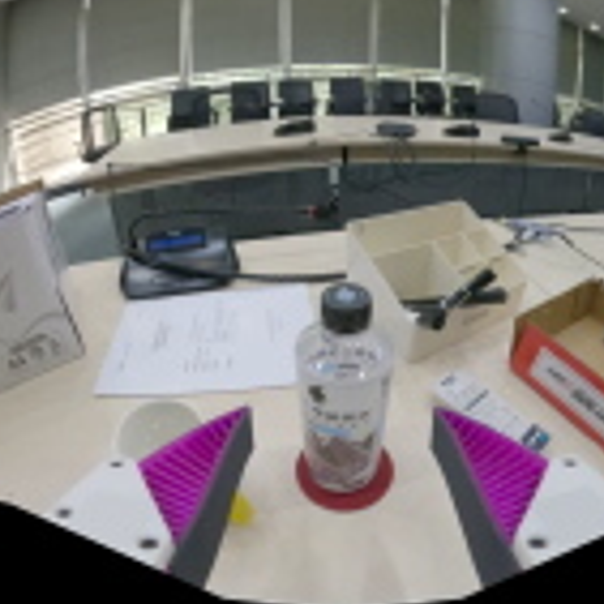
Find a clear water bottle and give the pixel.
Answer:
[344,374]

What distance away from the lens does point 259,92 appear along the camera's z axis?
3802mm

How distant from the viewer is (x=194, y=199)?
196.1 centimetres

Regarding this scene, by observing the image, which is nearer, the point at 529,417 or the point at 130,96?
the point at 529,417

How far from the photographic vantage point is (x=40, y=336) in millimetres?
407

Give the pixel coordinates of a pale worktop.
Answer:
(79, 430)

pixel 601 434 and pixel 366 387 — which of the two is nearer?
pixel 366 387

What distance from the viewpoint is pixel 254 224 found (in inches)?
80.35

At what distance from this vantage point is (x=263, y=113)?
3.911 meters

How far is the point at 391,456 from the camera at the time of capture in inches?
13.21

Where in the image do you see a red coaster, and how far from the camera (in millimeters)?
(344,499), 299 millimeters

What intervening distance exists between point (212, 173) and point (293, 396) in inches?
58.34

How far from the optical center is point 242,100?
3800mm

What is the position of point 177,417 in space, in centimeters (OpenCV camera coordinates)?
(-10.4, 9.6, 28.8)

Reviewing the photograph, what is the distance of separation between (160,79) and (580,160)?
467.3cm

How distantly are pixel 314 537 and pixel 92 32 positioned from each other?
538.8cm

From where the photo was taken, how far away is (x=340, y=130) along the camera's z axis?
182.7 cm

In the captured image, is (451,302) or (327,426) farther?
(451,302)

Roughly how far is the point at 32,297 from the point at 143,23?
4.928 metres

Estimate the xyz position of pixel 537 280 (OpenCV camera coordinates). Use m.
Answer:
(0.418, -0.032, 0.573)
